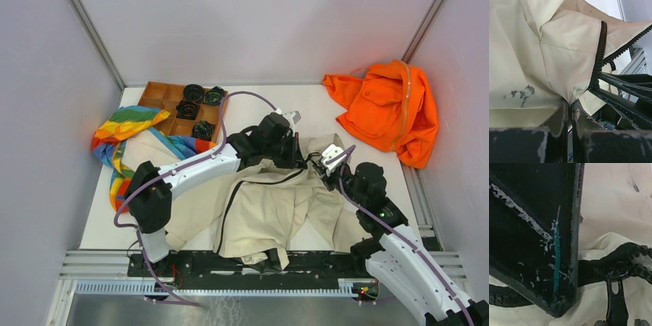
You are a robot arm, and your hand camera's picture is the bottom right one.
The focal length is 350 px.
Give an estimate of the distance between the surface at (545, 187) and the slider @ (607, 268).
That's roughly 1.7 inches.

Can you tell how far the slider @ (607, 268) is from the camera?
Roughly 5.8 inches from the viewpoint.

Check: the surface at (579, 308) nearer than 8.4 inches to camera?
yes

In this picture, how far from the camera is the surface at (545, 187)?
Roughly 4.9 inches from the viewpoint.

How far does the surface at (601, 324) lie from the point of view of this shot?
Its depth is about 5.2 inches.

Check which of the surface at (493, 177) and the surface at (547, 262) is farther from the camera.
Probably the surface at (547, 262).

